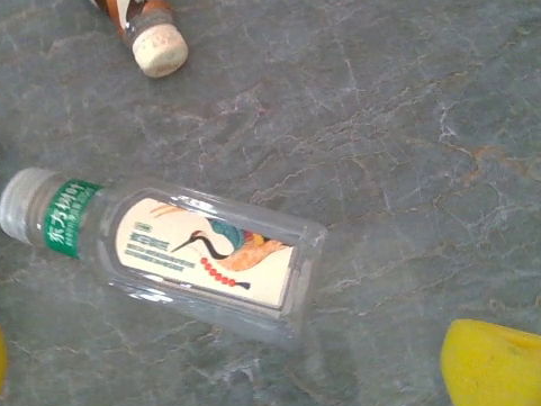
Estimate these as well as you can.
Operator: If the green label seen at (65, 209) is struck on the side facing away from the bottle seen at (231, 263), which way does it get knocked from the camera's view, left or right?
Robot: Right
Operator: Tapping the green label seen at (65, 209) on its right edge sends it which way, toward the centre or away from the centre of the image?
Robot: Away from the centre
